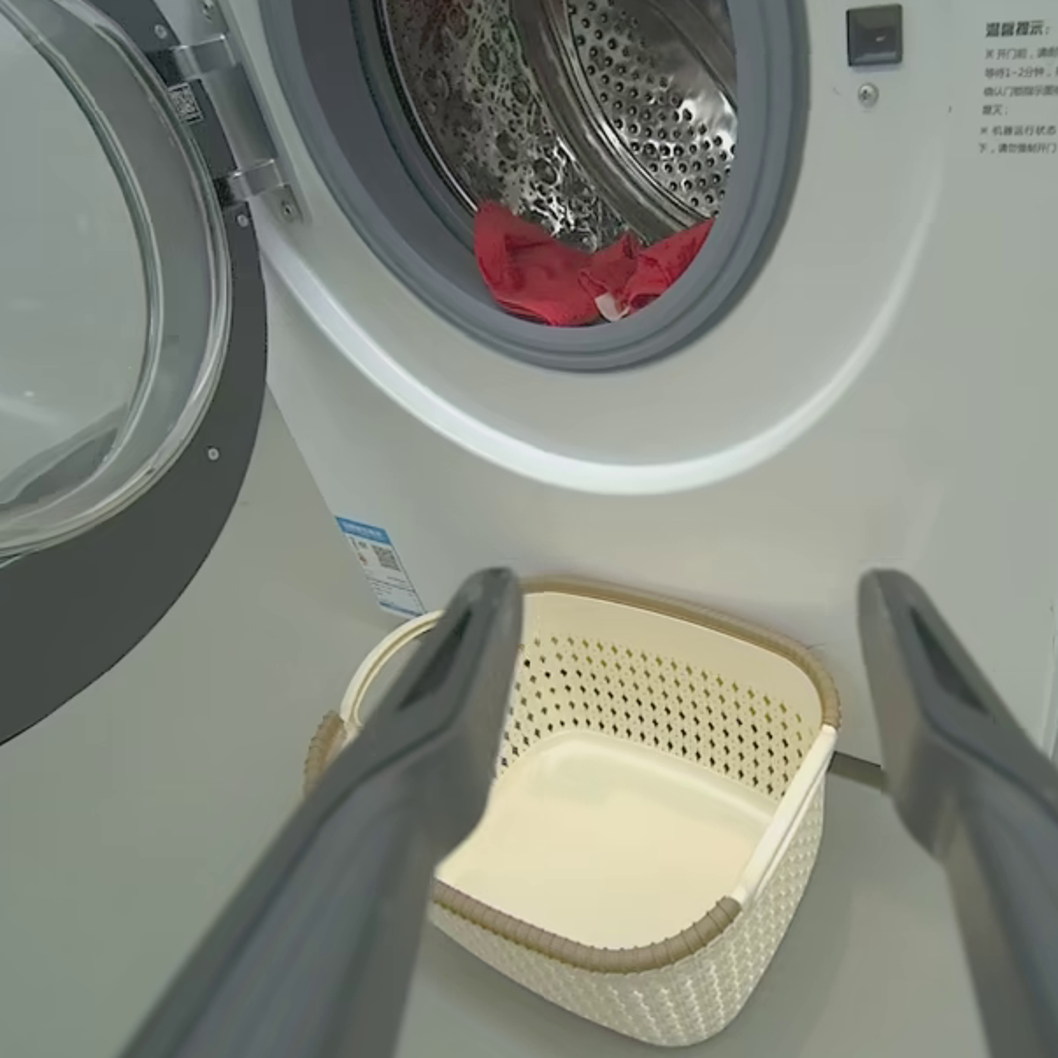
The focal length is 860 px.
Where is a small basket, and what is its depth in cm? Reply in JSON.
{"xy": [621, 883], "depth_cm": 56.6}
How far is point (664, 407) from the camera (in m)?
0.499
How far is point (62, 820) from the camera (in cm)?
69.3
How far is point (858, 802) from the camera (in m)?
0.588
